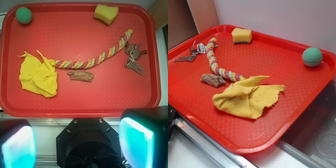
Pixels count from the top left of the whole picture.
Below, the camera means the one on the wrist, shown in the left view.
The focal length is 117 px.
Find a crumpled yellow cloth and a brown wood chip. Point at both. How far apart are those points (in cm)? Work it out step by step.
Crumpled yellow cloth: pixel (39, 77), depth ≈ 28.3 cm
Brown wood chip: pixel (81, 75), depth ≈ 28.6 cm
Gap in the image plane ≈ 10.3 cm
Depth gap = 28.6 - 28.3 = 0.3 cm
Straight-line distance = √(gap in the image plane² + depth gap²) = √(10.3² + 0.3²) = 10.3 cm
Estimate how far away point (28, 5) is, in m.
0.293
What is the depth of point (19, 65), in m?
0.295
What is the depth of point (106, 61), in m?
0.298
